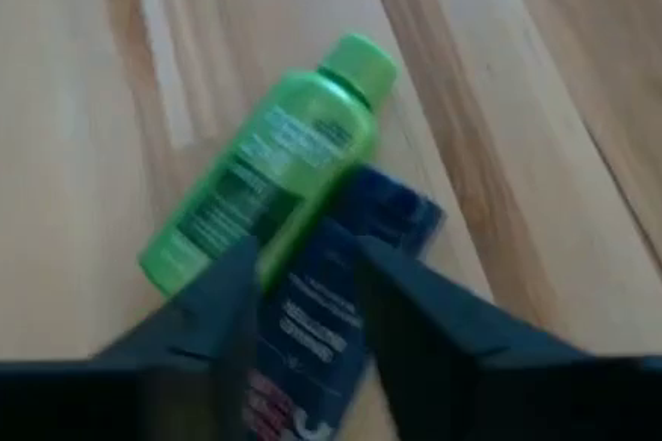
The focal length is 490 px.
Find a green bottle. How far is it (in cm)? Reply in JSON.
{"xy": [306, 138], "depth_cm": 13.9}
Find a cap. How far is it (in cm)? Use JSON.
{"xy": [355, 61], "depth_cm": 14.5}
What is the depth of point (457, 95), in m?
0.157
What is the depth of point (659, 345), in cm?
12.8
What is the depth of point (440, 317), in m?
0.067
